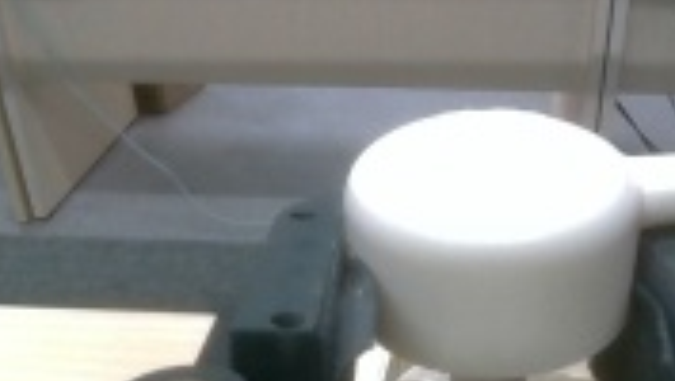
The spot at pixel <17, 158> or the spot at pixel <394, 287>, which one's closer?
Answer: It's the spot at pixel <394, 287>.
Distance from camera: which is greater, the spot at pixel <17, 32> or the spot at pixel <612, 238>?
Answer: The spot at pixel <17, 32> sits farther back.
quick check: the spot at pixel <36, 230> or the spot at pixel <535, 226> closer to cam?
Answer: The nearer one is the spot at pixel <535, 226>.
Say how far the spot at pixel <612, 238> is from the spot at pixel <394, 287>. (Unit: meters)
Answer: They're about 0.02m apart.
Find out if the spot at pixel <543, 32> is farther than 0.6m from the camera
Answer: yep
